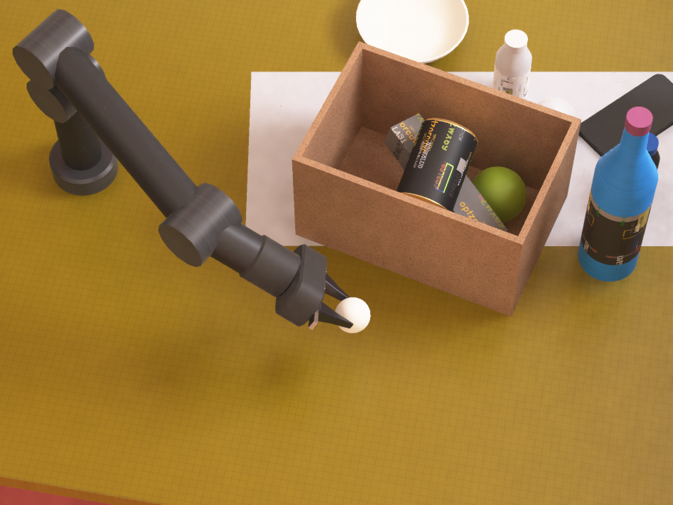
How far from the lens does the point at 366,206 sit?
2.187 m

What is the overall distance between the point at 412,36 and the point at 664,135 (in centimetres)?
37.4

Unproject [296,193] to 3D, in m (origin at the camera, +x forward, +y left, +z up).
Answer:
(2.234, 0.049, 0.073)

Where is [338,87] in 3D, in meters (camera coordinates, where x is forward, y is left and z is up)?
(2.231, -0.002, 0.206)

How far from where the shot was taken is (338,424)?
2.173m

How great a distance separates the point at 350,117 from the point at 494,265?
11.97 inches

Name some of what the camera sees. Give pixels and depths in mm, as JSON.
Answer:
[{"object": "bottle", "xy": [513, 65], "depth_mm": 2337}, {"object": "phone", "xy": [613, 114], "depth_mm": 2406}]

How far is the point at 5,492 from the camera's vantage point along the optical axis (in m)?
2.918

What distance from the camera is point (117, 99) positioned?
6.960ft

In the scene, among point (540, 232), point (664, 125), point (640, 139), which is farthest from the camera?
point (664, 125)

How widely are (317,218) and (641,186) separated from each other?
413mm

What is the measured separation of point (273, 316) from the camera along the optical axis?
2.254m

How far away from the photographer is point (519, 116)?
223.6 cm

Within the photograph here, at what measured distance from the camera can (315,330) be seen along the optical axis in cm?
224.2

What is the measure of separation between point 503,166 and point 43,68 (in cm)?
61.4

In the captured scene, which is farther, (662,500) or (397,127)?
(397,127)

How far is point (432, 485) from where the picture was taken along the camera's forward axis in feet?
6.988

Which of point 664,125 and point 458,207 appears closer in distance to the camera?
point 458,207
